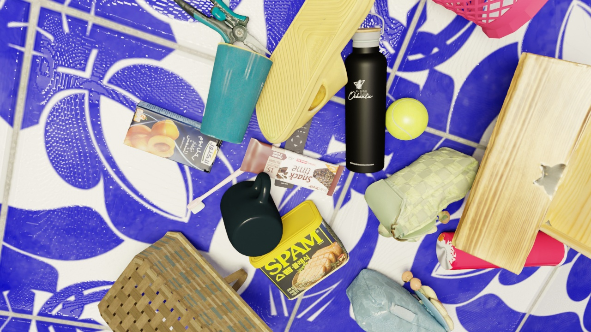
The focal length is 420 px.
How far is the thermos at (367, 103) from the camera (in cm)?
63.2
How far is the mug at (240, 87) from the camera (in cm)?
57.6
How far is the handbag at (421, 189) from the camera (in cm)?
68.9
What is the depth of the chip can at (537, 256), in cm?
77.8
